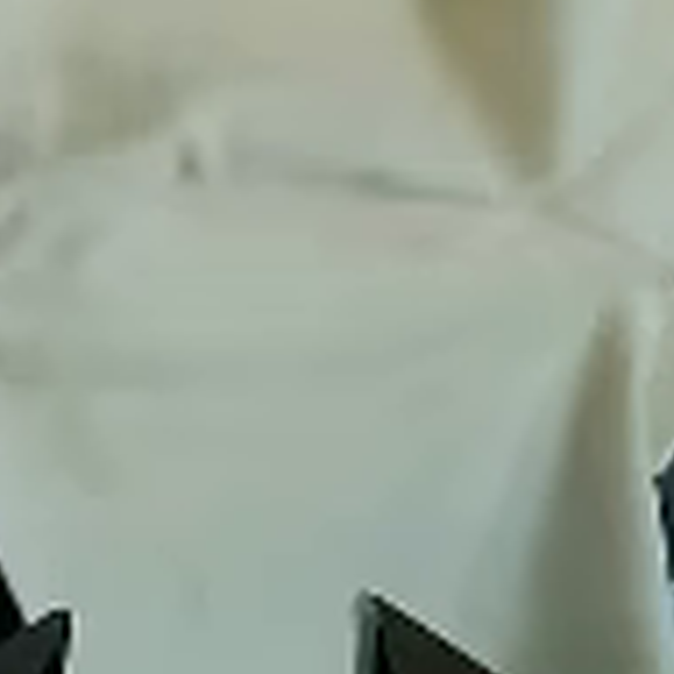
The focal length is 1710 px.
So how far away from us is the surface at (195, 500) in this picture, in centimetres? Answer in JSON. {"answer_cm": 30}
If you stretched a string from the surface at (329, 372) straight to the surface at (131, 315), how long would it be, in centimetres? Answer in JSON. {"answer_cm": 5}
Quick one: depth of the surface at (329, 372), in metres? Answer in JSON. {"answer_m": 0.30}
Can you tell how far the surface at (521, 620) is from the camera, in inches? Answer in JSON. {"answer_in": 16}
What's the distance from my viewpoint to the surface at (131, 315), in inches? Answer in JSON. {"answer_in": 10}
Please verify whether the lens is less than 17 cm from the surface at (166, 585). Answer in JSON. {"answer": false}
